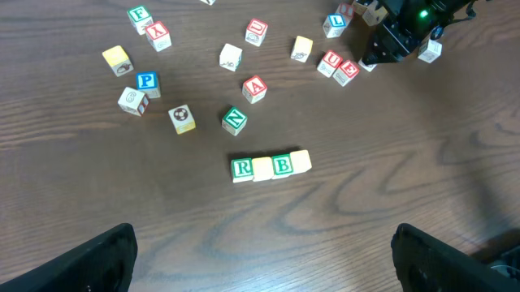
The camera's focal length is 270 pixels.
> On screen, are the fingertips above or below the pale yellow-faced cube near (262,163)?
below
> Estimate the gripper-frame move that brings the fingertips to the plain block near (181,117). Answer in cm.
12.2 left; 6.4 down; 30.7 forward
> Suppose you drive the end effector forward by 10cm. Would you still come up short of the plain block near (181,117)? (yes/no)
yes
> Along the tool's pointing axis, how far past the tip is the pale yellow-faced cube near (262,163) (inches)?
10.8
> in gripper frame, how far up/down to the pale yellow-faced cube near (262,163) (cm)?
12.6 down
